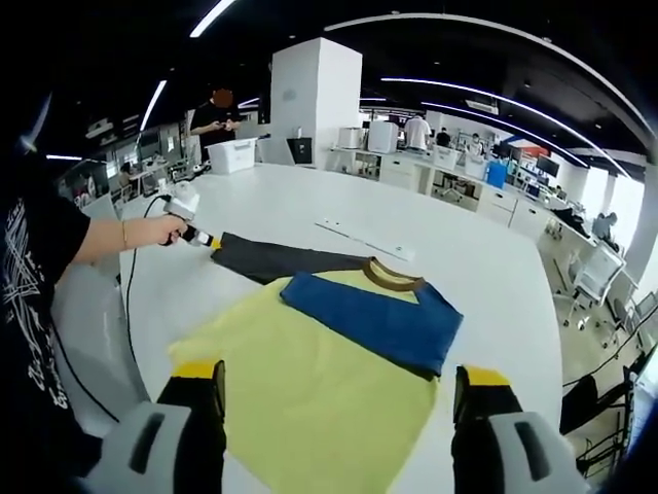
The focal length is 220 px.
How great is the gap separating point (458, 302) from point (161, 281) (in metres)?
0.657

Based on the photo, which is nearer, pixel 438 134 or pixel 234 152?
pixel 234 152

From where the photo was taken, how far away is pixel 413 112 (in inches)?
203.20

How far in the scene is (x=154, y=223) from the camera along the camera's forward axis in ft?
0.928

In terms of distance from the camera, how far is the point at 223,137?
58.15 inches

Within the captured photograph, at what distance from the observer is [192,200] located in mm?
361

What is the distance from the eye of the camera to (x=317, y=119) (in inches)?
91.15

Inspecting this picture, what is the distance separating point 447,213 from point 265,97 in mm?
3286

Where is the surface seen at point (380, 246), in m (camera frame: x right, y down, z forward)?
(0.109, -0.046, 0.539)

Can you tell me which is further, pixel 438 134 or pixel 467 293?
pixel 438 134

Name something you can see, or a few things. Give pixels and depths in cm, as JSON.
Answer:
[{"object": "garment", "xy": [319, 391], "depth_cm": 24.4}]

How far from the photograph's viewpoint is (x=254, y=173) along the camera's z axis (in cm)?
122.9

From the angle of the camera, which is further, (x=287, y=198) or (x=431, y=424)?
(x=287, y=198)

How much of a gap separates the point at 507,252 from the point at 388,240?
0.439 meters

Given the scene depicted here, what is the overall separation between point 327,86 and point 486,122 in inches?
209.83

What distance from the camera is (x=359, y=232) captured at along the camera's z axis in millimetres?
597

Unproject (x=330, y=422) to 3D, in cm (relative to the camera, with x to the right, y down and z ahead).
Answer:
(-0.9, 19.0, 21.0)

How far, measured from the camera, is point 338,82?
221.8cm
